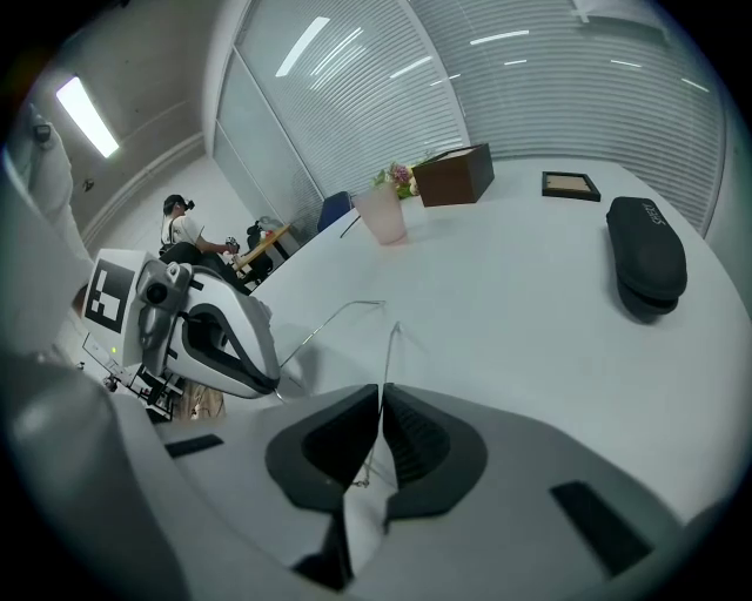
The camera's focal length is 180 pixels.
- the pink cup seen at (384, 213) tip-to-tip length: 10.0 cm
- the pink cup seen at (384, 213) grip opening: 7.0 cm
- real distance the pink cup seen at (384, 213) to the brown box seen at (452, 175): 17.0 cm
